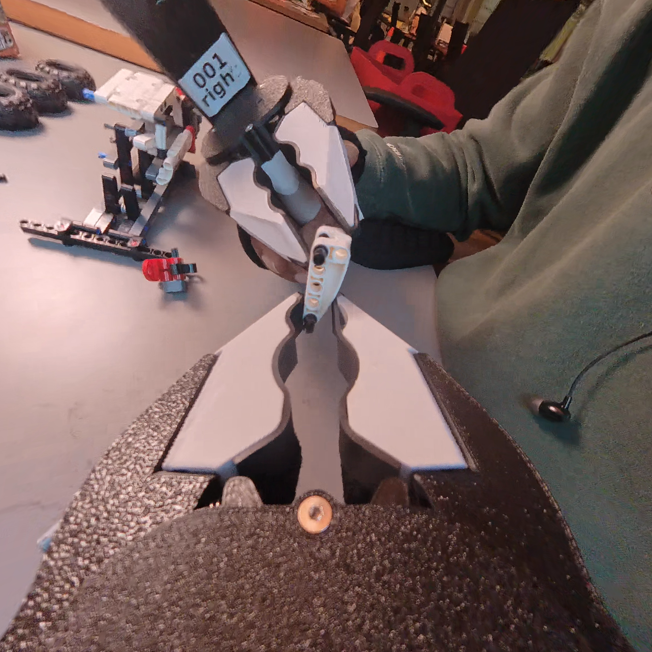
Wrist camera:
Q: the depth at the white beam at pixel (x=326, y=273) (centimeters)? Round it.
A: 12 cm
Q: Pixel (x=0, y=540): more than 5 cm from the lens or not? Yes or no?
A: Yes
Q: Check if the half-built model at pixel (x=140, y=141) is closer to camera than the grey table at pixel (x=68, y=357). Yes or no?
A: No
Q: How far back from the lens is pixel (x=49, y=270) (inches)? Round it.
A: 8 in
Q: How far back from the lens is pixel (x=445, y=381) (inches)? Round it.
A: 3 in
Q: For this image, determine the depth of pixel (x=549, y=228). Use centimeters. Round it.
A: 23 cm
